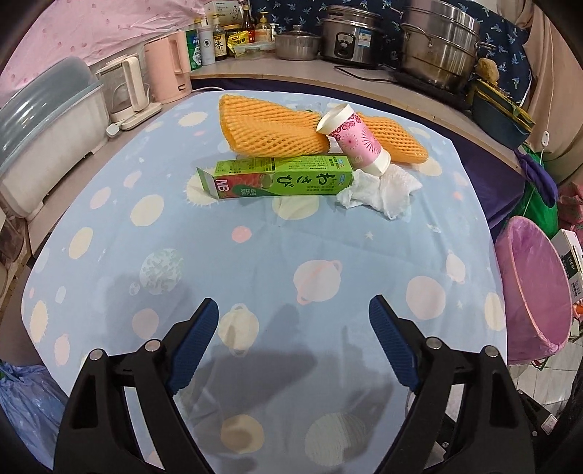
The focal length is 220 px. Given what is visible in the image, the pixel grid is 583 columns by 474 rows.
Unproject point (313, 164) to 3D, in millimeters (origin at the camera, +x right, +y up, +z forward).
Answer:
(22, 75, 225)

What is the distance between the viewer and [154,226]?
0.716 ft

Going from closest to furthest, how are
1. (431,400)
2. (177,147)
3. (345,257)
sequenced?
(431,400) < (345,257) < (177,147)

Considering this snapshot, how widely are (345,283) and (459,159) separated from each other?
407 mm

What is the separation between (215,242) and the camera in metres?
0.211

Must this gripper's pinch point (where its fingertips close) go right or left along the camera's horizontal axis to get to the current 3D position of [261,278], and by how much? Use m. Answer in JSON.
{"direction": "left", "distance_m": 0.027}

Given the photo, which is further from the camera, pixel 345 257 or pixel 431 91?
pixel 431 91

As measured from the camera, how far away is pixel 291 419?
12.4 cm

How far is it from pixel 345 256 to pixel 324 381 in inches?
4.51

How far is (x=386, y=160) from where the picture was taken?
0.238 metres

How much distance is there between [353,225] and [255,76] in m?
0.568

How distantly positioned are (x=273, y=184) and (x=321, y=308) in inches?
5.27

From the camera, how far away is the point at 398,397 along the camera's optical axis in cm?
13.1

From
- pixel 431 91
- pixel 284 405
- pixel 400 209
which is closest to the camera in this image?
pixel 284 405

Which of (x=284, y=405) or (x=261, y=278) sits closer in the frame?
(x=284, y=405)

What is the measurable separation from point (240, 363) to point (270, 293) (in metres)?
0.064

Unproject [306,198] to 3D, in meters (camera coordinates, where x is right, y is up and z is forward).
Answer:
(0.016, 0.042, 0.248)

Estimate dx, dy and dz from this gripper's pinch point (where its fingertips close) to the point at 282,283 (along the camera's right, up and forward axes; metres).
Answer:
(-0.008, -0.005, 0.060)

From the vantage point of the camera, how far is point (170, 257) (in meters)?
0.198

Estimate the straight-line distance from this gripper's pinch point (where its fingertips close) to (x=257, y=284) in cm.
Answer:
6.5

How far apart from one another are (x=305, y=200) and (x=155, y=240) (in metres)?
0.171

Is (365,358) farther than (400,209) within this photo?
No

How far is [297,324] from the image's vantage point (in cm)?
17.0

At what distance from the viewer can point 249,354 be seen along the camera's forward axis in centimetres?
15.3

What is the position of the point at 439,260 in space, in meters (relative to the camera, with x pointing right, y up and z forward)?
(0.164, -0.027, 0.209)

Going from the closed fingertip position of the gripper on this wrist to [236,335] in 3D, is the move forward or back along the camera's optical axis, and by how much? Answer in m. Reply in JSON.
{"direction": "forward", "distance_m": 0.031}

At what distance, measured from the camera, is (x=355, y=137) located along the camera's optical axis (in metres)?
0.220
